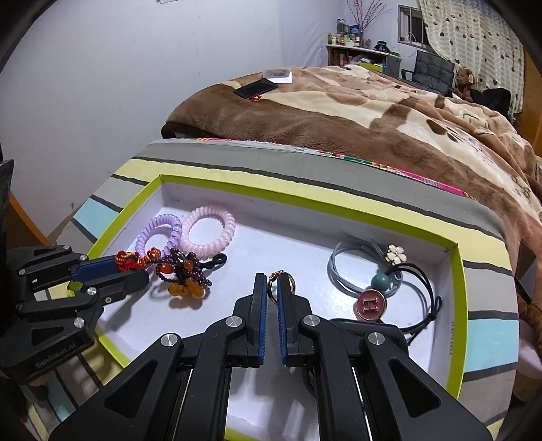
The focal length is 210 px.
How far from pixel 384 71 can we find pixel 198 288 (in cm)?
233.4

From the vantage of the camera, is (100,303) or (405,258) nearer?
(100,303)

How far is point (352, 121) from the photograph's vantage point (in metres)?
0.456

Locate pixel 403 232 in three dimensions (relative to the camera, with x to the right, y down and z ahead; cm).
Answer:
(9.7, 0.3, 12.8)

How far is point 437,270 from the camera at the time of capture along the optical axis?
0.401ft

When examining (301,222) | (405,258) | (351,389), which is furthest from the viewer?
(301,222)

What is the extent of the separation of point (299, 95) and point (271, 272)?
2.139ft

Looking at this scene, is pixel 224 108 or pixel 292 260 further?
pixel 224 108

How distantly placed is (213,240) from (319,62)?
244.3 centimetres

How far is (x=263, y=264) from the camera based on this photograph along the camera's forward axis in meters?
0.152

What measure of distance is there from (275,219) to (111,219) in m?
0.205

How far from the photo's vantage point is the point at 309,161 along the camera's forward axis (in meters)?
0.228

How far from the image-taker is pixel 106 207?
0.729ft

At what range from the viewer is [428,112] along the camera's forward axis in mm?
517

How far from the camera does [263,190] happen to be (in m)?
0.160

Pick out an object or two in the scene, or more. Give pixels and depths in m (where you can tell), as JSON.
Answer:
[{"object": "small gold ring", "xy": [272, 279]}, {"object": "pink button", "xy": [371, 304], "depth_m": 0.112}, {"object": "black band", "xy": [435, 308]}]

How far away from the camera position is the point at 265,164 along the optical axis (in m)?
0.234

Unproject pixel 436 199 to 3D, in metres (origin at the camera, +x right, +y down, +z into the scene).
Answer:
(0.187, -0.032, 0.178)
